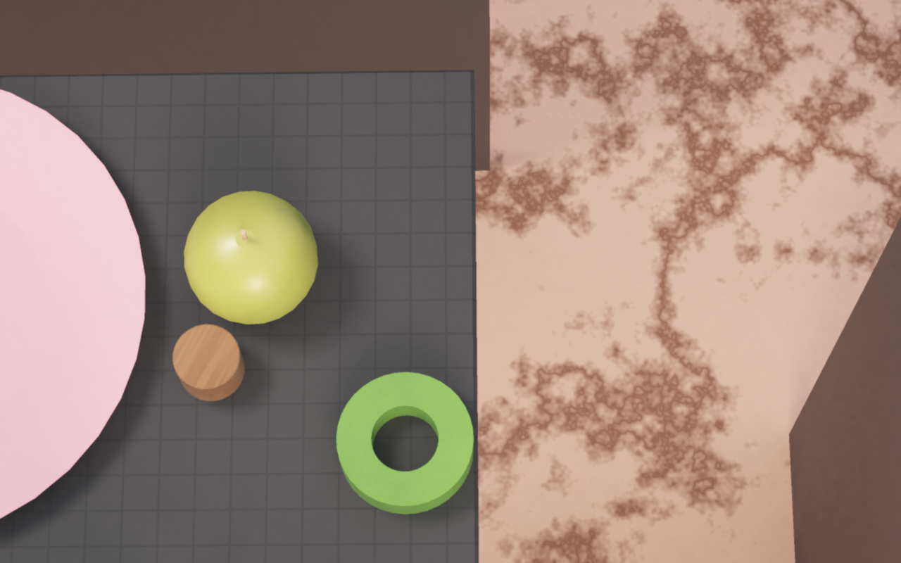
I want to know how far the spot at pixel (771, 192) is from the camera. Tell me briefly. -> It's about 2.07 m away.
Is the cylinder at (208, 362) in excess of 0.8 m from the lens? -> Yes
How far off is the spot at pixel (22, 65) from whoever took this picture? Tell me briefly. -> Maybe 1.85 m.
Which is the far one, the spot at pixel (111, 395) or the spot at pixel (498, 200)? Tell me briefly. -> The spot at pixel (498, 200), by depth.
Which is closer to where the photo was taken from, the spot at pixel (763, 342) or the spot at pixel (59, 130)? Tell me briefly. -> That would be the spot at pixel (59, 130).
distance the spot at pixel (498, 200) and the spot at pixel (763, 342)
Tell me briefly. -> About 0.26 m apart.
